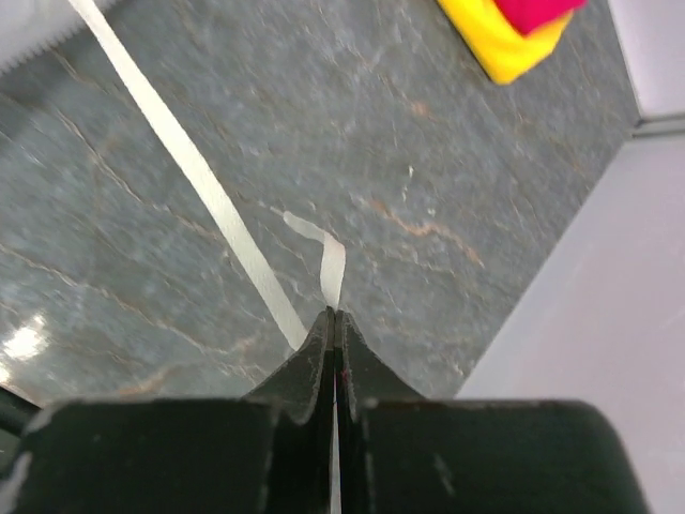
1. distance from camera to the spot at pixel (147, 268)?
283 mm.
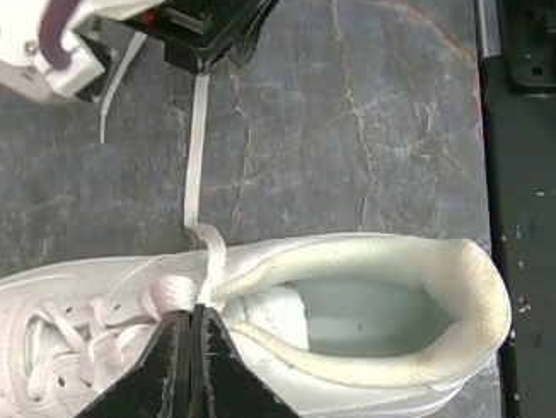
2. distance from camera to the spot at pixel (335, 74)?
423 mm.
